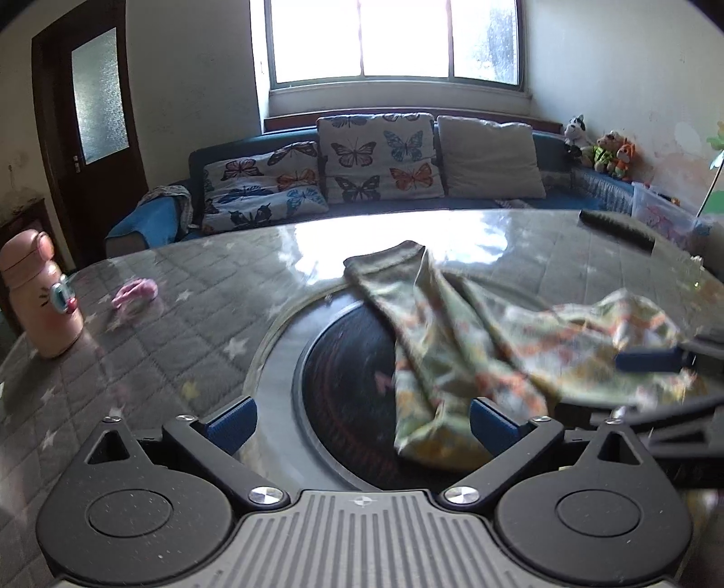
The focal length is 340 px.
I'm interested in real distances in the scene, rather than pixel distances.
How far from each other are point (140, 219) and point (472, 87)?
2437 millimetres

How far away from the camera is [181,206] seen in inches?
54.52

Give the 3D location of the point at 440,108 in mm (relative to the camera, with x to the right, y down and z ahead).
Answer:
(549, -1532, 2065)

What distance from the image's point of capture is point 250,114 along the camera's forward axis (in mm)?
1549

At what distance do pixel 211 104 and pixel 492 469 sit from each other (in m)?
2.056

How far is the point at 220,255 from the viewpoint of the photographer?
0.453 metres

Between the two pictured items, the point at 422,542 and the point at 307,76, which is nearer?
the point at 422,542

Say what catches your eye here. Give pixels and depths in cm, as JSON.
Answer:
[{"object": "dark round inset", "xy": [343, 375], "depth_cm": 26.6}]

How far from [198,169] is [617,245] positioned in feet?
6.084

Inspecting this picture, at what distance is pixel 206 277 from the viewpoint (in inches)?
15.89

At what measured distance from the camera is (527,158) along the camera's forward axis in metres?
1.604

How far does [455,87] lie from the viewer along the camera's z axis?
2.067 meters

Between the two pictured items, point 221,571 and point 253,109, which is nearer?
point 221,571

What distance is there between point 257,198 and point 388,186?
648 mm

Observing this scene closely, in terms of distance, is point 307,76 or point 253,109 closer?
point 253,109

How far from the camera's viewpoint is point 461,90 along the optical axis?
2.083 metres

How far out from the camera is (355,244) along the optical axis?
452mm

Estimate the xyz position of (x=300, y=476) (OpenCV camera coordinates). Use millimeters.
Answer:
(-41, 101, 195)
